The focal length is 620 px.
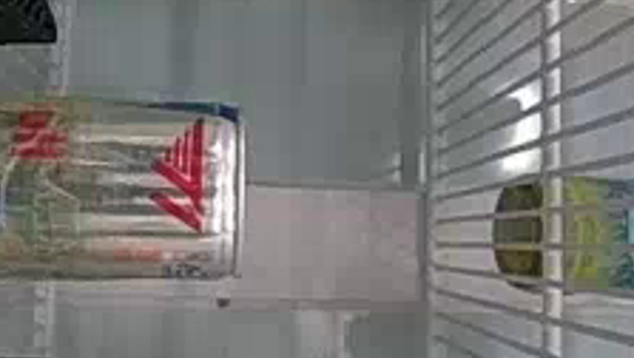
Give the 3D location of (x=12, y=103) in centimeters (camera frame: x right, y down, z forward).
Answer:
(-8.6, -2.1, 16.8)

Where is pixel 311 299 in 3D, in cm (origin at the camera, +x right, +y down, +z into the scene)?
(-0.5, 8.9, 45.5)

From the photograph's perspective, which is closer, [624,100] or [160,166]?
[160,166]

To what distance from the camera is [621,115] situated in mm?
246

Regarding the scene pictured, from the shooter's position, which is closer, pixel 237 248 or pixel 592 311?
pixel 237 248

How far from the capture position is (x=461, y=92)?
1.345 ft

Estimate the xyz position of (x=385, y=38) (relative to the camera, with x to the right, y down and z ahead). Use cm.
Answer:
(5.1, -10.8, 48.2)

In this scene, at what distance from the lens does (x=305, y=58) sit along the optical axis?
1.556 feet

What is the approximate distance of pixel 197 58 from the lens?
46.6 centimetres

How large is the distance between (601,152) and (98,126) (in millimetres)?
444

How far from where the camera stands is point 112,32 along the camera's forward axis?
459mm

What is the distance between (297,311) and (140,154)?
317 millimetres

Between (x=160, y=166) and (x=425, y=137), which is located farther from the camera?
(x=425, y=137)

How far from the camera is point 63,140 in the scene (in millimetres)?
161

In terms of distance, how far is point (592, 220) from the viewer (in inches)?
10.82

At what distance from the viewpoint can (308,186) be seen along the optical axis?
1.515 feet

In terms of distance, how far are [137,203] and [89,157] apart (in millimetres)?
18

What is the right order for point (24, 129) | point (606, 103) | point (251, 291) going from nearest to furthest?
1. point (24, 129)
2. point (251, 291)
3. point (606, 103)

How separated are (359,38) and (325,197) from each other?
12.6 cm

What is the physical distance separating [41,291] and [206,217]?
314 millimetres

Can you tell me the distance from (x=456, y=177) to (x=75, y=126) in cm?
31.9

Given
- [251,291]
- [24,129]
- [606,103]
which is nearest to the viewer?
[24,129]

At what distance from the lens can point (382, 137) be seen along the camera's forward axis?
47.5 cm
